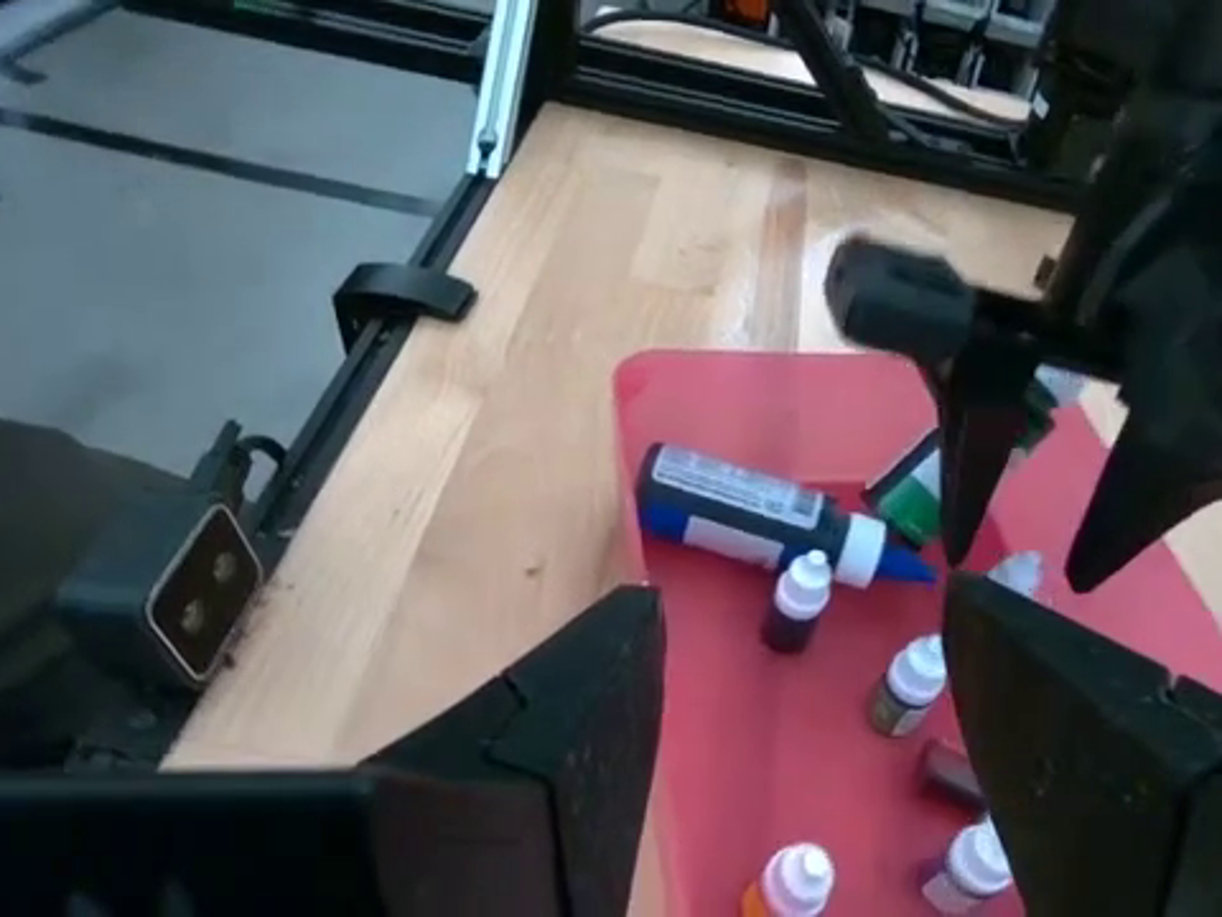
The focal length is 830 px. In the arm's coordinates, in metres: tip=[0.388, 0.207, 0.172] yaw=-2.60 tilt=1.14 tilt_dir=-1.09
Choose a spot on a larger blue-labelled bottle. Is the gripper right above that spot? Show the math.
Larger blue-labelled bottle: pixel (737, 500)
Where the gripper would land: below the picture
Gap right in the picture ≈ 0.009 m
Gap up in the picture ≈ 0.138 m
Picture right, in the arm's axes = (cos(yaw), sin(yaw)) = (cos(-2.60), sin(-2.60)) = (-0.857, -0.516)
Picture up, in the arm's axes = (-sin(yaw), cos(yaw)) = (0.516, -0.857)
Move = gap right · picture right + gap up · picture up = 0.009 · (-0.857, -0.516) + 0.138 · (0.516, -0.857) = (0.063, -0.123) m
New position = tip + move = (0.388, 0.207) + (0.063, -0.123) = (0.451, 0.084) m
Distance to move = √(0.063² + (-0.123)²) = 0.138 m
Lined up (within 0.02 m)? 0.138 ≥ 0.02, so no
